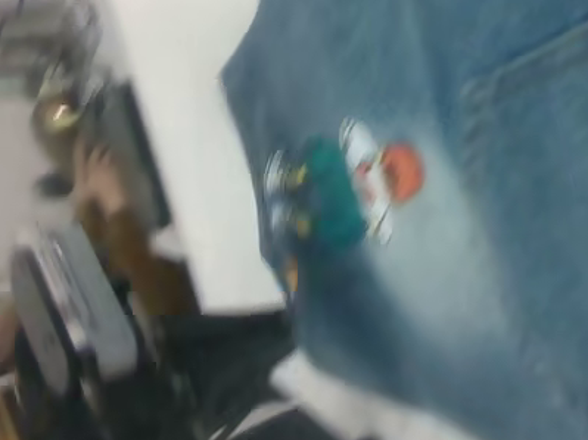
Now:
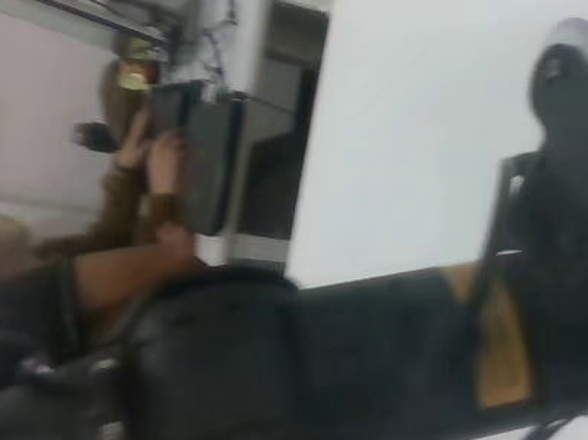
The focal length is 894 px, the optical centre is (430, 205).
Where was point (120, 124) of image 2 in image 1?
[66, 162]
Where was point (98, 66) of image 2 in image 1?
[26, 121]
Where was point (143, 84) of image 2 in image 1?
[72, 115]
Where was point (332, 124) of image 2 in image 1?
[136, 56]
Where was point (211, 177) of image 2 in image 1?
[138, 173]
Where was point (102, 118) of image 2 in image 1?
[50, 165]
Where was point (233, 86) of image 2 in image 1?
[119, 76]
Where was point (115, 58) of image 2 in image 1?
[34, 105]
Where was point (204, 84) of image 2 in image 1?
[104, 88]
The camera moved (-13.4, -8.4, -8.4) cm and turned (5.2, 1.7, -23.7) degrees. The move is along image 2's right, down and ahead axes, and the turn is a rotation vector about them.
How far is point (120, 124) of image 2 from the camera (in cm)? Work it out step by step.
In image 1: (66, 162)
Lens distortion: small
Corrected for the turn = (66, 162) rotated by (-5.2, -1.7, 23.7) degrees = (70, 92)
Shift in x = 70 - 120 = -50 px
Pixels from centre = 70 - 430 = -360 px
Depth = (focal length * move right - pixels from centre * move ahead) / shift = (894 * (-13.4) - (-360) * (-8.4)) / (-50) = (-11979.6 - 3024) / (-50) = -15003.6 / (-50) = 300.1 cm
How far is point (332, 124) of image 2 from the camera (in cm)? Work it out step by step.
In image 1: (136, 56)
Lens distortion: small
Corrected for the turn = (136, 56) rotated by (-5.2, -1.7, 23.7) degrees = (180, 25)
Shift in x = 180 - 332 = -152 px
Pixels from centre = 180 - 430 = -250 px
Depth = (focal length * move right - pixels from centre * move ahead) / shift = (894 * (-13.4) - (-250) * (-8.4)) / (-152) = (-11979.6 - 2100) / (-152) = -14079.6 / (-152) = 92.6 cm
